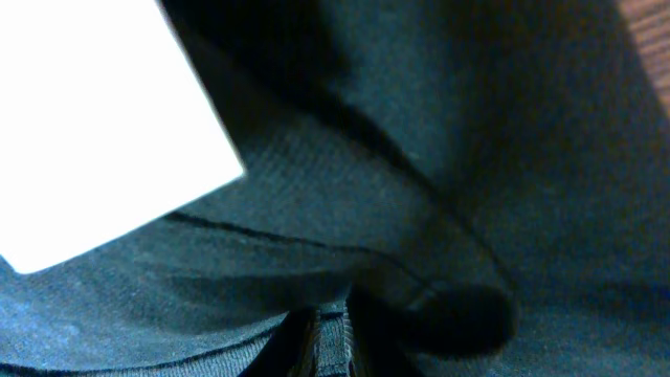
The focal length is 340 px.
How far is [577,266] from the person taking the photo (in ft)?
0.271

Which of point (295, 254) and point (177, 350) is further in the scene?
point (177, 350)

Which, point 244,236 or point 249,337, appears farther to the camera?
point 249,337

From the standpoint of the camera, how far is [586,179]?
70mm

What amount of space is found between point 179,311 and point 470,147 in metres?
0.096

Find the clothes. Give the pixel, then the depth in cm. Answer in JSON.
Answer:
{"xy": [420, 125], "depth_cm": 7.2}

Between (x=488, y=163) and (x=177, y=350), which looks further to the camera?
(x=177, y=350)

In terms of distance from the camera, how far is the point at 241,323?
0.103 meters

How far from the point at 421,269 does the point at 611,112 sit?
52 mm

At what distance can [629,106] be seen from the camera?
0.062 metres

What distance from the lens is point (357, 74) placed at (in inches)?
2.72

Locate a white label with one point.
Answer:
(105, 125)

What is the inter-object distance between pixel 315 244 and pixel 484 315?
5.0cm

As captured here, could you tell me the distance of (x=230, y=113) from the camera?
0.232 ft

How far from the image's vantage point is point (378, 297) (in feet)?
0.306

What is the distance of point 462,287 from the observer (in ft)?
0.291

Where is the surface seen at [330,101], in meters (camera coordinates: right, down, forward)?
(0.000, -0.018, 0.072)

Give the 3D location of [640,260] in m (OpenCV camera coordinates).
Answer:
(0.071, 0.017, 0.077)
